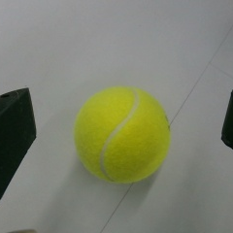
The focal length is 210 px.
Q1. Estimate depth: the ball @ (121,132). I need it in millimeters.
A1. 118 mm

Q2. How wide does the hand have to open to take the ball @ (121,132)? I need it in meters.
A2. 0.061 m

